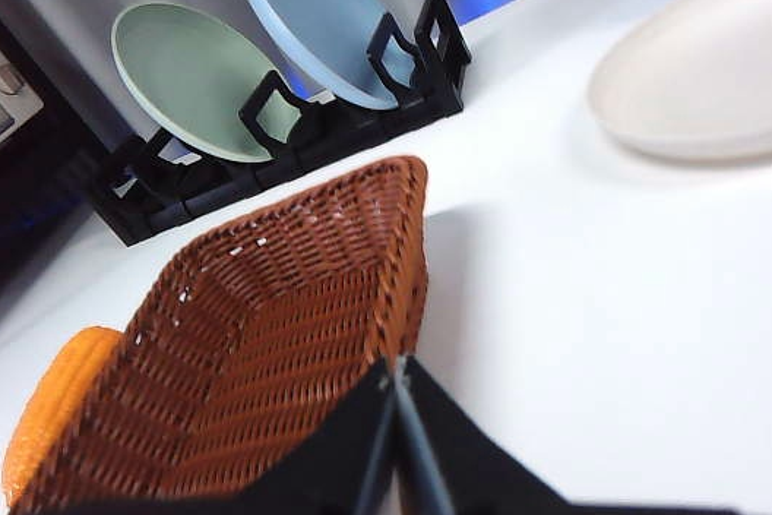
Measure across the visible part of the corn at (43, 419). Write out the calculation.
Real size ≈ 12.4 cm
Opposite edges: (1, 489), (102, 326)
Apparent size = √((102 − 1)² + (489 − 326)²) = 192 px
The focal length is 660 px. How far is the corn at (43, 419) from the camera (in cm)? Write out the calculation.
Depth = focal length × real size / apparent size = 660 × 12.4 / 192 = 42.6 cm
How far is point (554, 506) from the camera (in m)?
0.058
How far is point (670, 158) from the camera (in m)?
0.383
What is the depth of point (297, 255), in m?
0.446
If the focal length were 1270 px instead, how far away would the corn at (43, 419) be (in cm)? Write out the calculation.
Depth = focal length × real size / apparent size = 1270 × 12.4 / 192 = 82.0 cm
